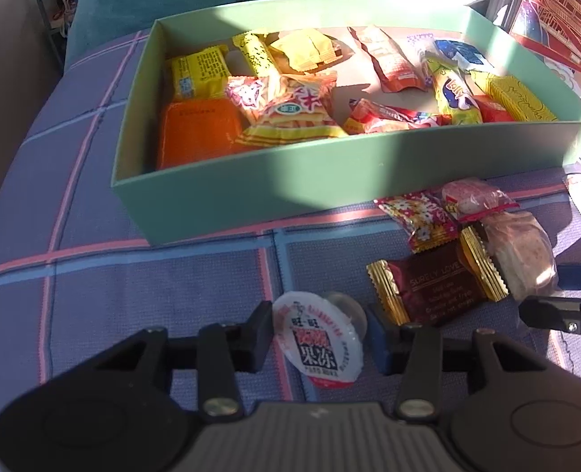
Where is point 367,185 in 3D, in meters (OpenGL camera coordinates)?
(0.045, 0.030, -0.192)

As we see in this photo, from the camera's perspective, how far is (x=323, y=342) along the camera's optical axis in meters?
0.124

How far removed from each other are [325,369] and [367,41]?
0.326m

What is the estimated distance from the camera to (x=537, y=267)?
15.6cm

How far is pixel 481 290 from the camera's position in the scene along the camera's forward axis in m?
0.165

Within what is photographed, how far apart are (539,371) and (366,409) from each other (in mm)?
45

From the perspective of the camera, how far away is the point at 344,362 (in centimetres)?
12.0

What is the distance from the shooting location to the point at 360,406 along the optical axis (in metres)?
0.060

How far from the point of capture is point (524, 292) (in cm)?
15.7

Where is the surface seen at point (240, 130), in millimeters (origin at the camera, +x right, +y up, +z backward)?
(-33, 69, -210)

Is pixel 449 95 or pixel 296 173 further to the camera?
pixel 449 95

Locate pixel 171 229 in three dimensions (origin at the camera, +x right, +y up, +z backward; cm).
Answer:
(-6.8, 0.4, -18.3)

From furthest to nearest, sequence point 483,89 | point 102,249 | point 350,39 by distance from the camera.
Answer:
point 350,39
point 483,89
point 102,249

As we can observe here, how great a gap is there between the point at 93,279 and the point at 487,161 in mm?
270

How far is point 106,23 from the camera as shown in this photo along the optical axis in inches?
14.91

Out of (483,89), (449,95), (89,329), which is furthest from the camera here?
(483,89)

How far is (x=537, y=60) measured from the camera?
238mm

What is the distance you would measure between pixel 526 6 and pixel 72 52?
670 millimetres

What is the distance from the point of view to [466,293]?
0.541ft

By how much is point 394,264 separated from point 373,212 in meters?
0.041

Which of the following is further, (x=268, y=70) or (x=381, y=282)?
(x=268, y=70)

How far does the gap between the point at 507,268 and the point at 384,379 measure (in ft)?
0.323

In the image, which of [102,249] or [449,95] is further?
[449,95]
